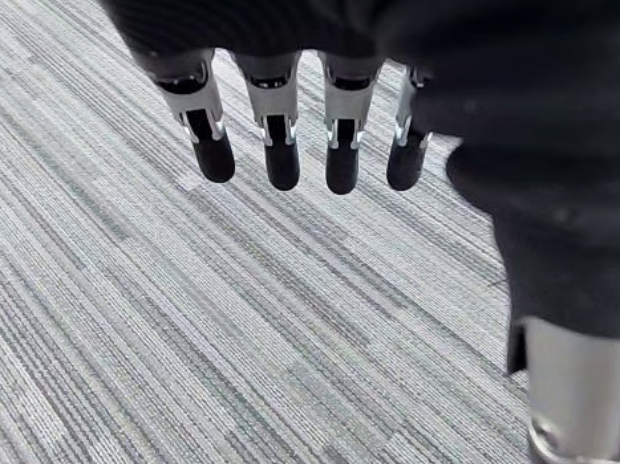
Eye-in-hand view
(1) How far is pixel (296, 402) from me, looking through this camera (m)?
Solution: Roughly 0.493 metres.
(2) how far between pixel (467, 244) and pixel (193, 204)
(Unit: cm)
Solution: Roughly 44.7 centimetres.
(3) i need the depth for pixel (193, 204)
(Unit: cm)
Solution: Roughly 67.4 centimetres.
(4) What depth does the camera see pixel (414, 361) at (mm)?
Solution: Roughly 519 millimetres.
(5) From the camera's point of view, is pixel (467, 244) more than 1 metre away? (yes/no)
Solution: No.
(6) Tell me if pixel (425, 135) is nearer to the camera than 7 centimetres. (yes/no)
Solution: No.
